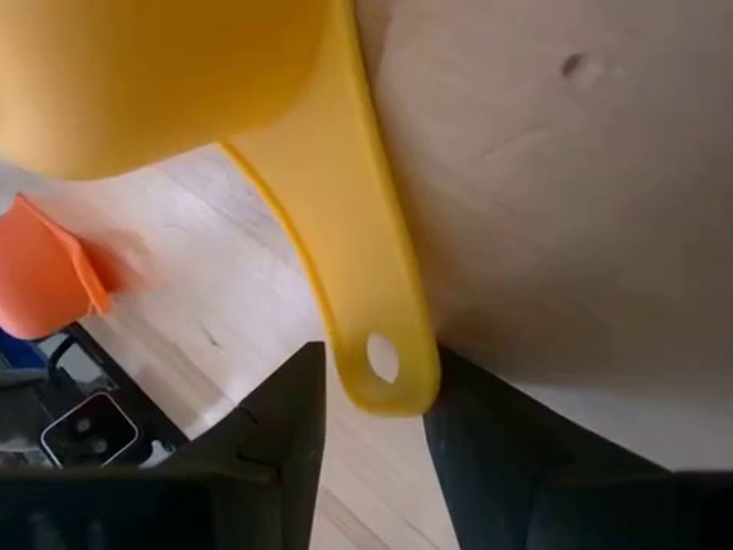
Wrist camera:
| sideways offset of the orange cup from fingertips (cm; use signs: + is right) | -15.6 |
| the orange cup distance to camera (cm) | 23.1 |
